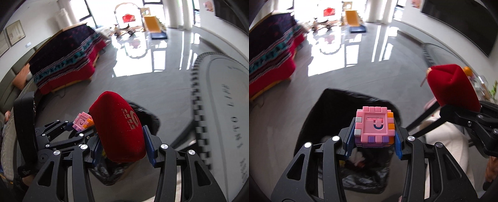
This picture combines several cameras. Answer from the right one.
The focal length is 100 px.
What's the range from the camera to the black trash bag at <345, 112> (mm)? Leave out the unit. 437
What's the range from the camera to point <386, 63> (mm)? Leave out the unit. 971
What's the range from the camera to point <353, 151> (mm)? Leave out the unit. 412
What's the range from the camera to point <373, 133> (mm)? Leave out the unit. 85
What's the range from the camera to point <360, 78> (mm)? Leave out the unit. 766
